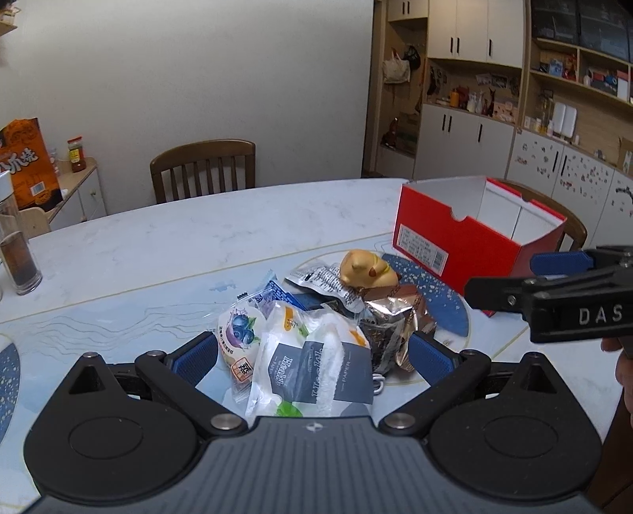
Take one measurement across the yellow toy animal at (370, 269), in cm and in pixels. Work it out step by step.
Actual size ~ 6.3 cm
Edges: (340, 269), (392, 269)
Size in pixels = 392 - 340 = 52 px
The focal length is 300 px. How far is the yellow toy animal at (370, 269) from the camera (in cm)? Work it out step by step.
Depth = focal length * actual size / size in pixels = 300 * 6.3 / 52 = 36.3 cm
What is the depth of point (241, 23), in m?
0.88
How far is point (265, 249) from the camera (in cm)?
45.4
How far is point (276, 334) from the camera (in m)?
0.23
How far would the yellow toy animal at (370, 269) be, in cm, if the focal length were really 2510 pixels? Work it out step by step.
Depth = focal length * actual size / size in pixels = 2510 * 6.3 / 52 = 304.1 cm
